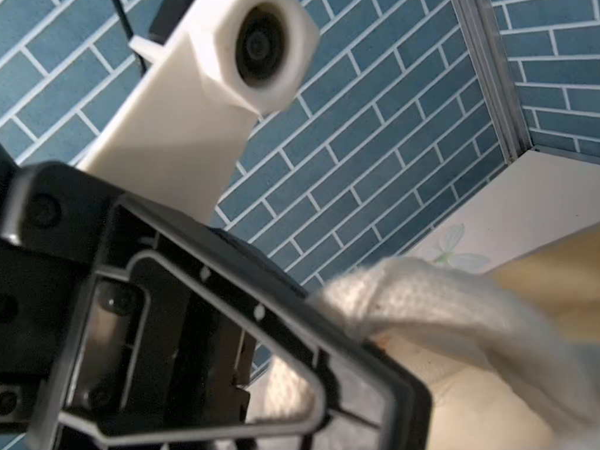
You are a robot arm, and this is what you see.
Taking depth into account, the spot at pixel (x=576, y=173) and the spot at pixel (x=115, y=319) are 688 mm apart.
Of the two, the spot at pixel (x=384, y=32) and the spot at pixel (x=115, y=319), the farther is the spot at pixel (x=384, y=32).
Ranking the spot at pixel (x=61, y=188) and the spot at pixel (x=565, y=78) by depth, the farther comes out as the spot at pixel (x=565, y=78).
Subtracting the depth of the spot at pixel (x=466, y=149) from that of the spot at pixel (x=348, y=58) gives -124 mm.
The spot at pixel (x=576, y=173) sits 615 mm from the camera.
